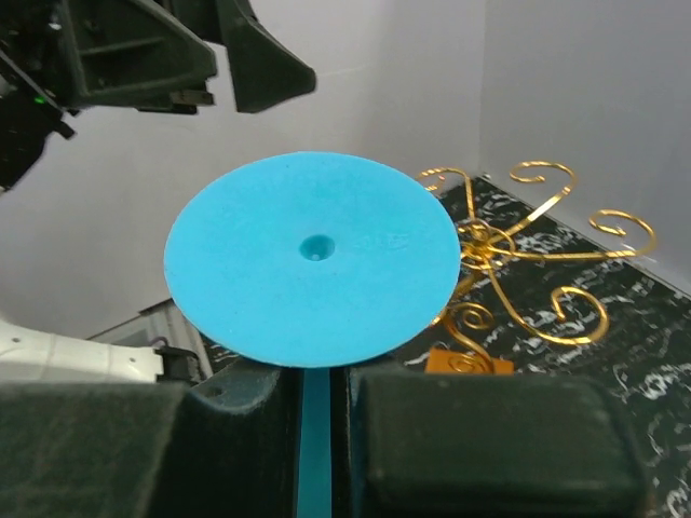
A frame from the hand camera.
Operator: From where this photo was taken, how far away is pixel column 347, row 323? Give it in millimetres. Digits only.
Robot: 93
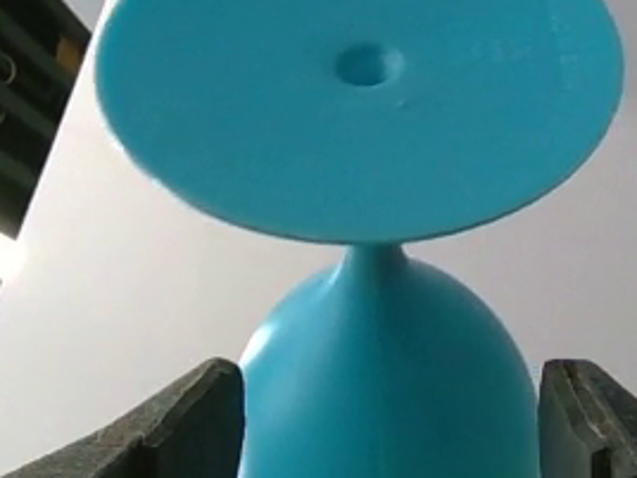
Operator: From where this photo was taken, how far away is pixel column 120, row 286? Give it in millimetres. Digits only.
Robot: 749
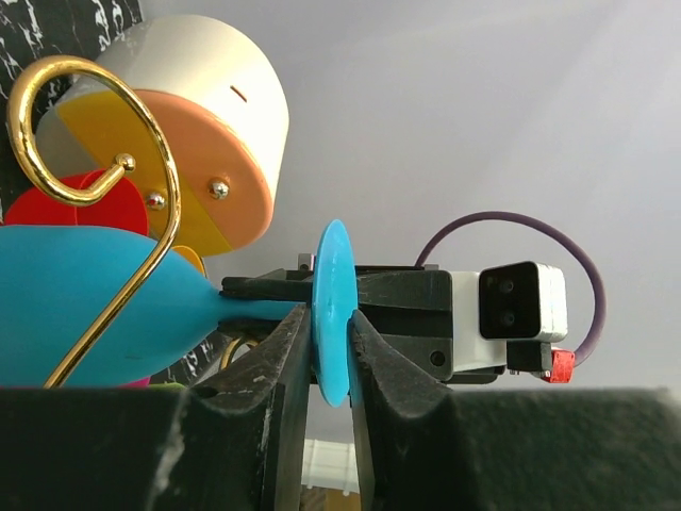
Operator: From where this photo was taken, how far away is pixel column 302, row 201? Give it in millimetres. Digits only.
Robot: 739
